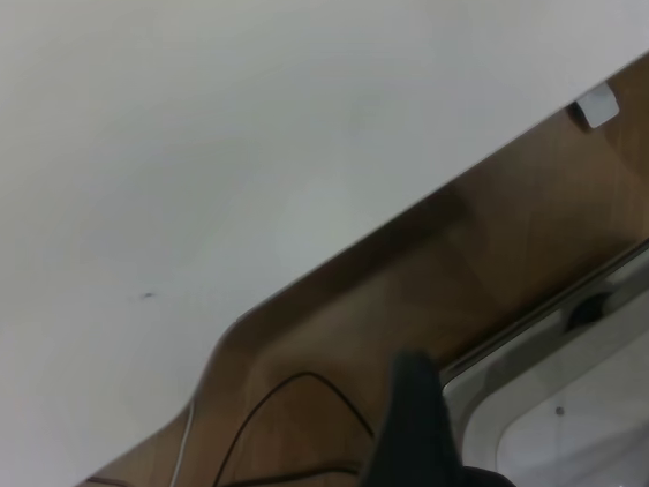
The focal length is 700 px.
### How far from the camera would you say the point at column 242, row 167 is?
A: 158 mm
B: 334 mm
B

### How far away from the viewer does the point at column 240, row 158 sit?
A: 72 mm
B: 722 mm
C: 155 mm
D: 335 mm
D

### What's the depth of the point at column 552, row 77 in this frame?
A: 183 mm
B: 131 mm
C: 257 mm
D: 360 mm
D

### What's the depth to the point at column 297, row 189?
A: 607 mm
B: 334 mm
C: 1105 mm
B

### the depth at the point at column 617, row 422?
A: 673 mm
B: 323 mm
A

### Taking depth into account, what's the distance between the point at column 415, row 32 and the point at column 242, row 167?
A: 227 mm
B: 462 mm
C: 55 mm
D: 111 mm
D

